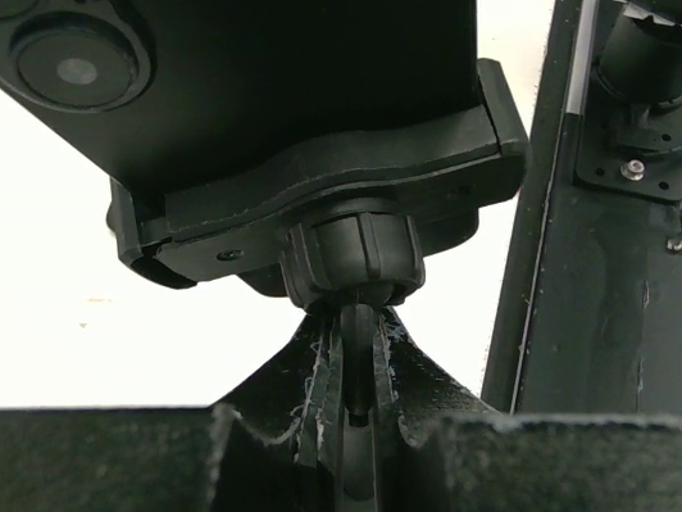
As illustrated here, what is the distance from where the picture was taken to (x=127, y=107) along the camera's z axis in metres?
0.093

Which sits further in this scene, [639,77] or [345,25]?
[639,77]

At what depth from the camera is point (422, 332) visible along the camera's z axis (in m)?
0.314

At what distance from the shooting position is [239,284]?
0.338 metres

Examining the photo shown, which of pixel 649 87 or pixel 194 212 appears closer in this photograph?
pixel 194 212

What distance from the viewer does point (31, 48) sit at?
0.077 metres

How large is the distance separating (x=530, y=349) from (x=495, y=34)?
0.246m

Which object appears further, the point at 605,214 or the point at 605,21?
the point at 605,21

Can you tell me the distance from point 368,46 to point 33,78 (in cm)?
5.1

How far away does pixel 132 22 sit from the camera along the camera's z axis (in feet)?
0.252

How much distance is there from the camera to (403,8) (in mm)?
84

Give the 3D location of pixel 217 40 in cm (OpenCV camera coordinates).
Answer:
(-1.8, -3.2, 8.3)

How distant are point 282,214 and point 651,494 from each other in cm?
9.1

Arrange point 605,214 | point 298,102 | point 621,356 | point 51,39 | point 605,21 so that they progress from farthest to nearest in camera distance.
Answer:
point 605,21, point 605,214, point 621,356, point 298,102, point 51,39

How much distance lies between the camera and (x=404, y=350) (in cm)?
10.4

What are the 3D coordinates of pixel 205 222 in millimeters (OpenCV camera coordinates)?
(-28, -7, 116)

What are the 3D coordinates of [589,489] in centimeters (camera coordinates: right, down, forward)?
(1.4, 1.3, 3.0)

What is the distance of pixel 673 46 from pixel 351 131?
0.296 meters

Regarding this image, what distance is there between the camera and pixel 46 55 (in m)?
0.078

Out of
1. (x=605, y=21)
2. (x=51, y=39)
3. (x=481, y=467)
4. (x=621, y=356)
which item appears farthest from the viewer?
(x=605, y=21)

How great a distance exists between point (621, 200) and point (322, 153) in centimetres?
29.2

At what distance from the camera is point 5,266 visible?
35.9 cm

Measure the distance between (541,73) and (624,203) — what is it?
0.117m
